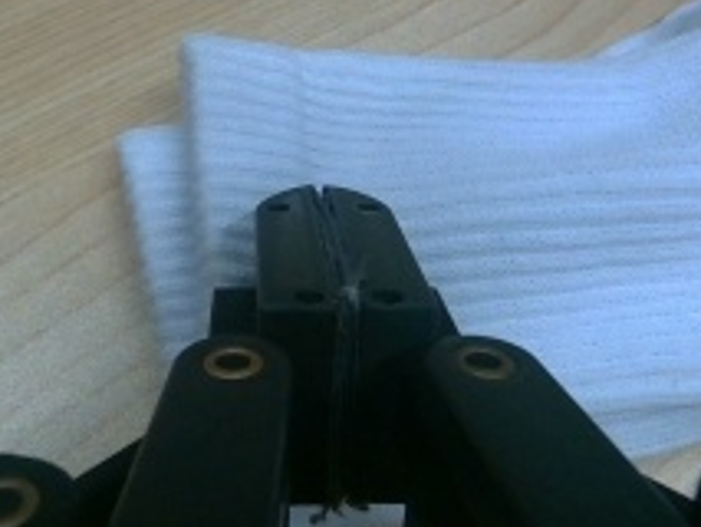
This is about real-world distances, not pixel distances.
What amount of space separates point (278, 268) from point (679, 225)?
6.5cm

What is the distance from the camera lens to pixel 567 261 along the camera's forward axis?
0.360ft

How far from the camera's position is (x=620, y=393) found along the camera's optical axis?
10.3 cm

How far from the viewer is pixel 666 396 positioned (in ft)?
0.341

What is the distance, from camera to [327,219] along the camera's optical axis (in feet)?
0.316

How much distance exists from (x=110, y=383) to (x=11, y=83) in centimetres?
6.4

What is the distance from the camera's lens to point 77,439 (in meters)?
0.106

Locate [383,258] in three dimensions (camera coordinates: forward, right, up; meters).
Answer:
(0.088, 0.004, 0.001)

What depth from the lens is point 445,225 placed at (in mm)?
110

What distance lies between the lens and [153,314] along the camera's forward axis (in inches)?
4.31

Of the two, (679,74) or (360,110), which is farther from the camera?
(679,74)

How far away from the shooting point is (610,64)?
5.81 inches

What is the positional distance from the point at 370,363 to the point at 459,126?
2.19 inches

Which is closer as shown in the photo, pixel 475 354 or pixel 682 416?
pixel 475 354

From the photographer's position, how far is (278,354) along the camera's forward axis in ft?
0.241

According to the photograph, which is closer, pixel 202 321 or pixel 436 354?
pixel 436 354

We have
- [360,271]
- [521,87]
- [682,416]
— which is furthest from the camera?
[521,87]

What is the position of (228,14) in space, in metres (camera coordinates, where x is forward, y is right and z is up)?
(0.144, -0.025, 0.052)

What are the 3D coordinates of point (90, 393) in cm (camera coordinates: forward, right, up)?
(10.9, -4.1, -2.1)

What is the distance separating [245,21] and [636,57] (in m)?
0.079

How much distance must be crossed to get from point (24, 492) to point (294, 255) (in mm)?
41

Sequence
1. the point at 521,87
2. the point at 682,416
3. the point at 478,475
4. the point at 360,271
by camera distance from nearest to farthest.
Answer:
the point at 478,475 < the point at 360,271 < the point at 682,416 < the point at 521,87
